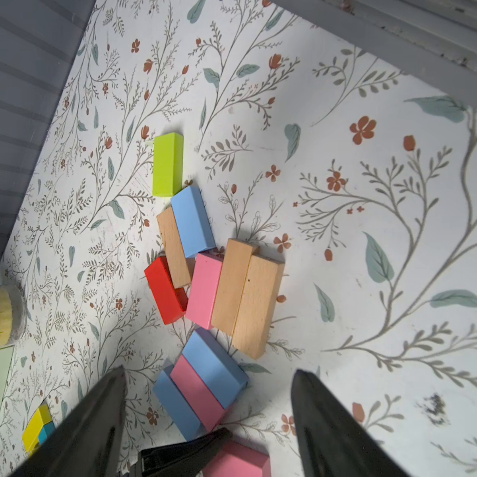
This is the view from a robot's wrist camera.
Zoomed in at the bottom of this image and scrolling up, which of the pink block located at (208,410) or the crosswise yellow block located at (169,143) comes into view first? the pink block
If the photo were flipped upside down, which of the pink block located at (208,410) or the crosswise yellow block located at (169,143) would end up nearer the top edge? the pink block
